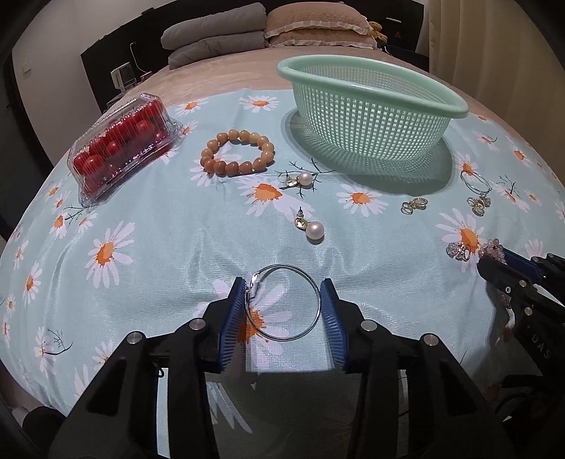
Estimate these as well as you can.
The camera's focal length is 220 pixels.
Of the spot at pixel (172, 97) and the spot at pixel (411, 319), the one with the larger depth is the spot at pixel (172, 97).
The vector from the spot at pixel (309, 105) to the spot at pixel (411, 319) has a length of 7.1 inches.
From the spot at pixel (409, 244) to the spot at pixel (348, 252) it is 1.9 inches.
